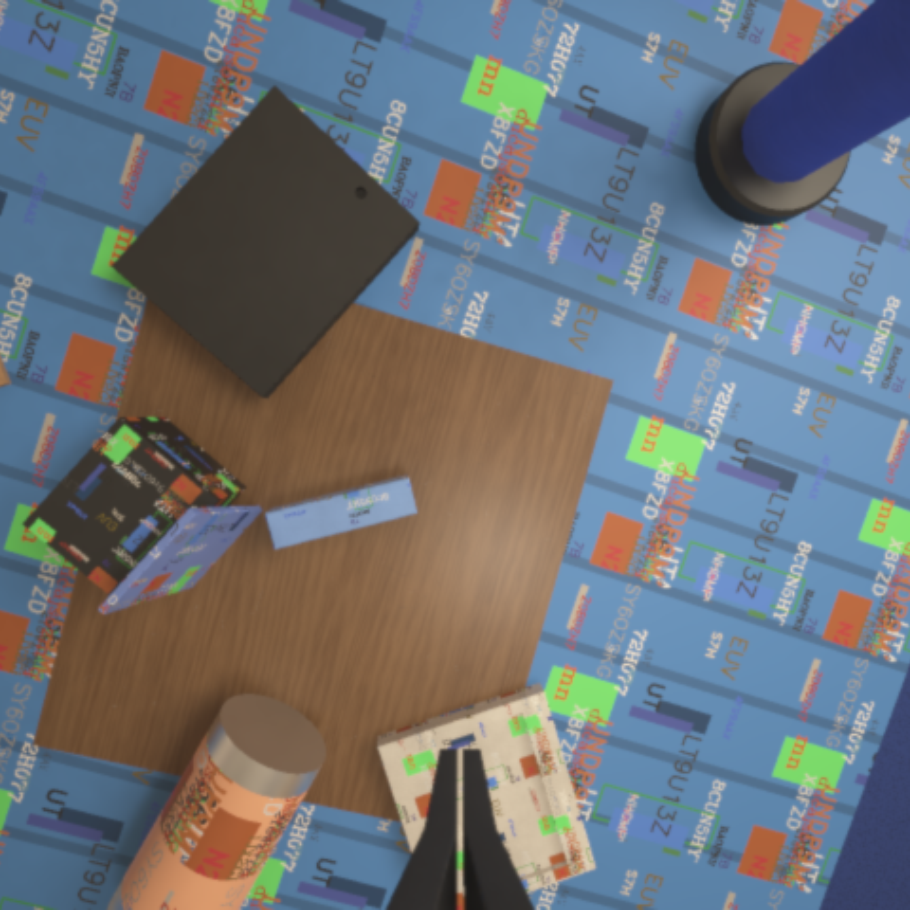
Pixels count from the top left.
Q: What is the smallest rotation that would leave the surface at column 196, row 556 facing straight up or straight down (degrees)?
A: 79
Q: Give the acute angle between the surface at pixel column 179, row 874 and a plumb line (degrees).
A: 75
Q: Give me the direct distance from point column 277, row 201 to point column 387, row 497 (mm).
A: 178
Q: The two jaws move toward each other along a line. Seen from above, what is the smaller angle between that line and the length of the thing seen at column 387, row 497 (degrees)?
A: 13
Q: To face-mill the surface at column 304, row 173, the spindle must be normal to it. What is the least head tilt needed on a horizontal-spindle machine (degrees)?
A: 90
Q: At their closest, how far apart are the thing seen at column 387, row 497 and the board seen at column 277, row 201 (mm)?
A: 64
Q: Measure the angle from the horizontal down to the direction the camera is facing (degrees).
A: 83
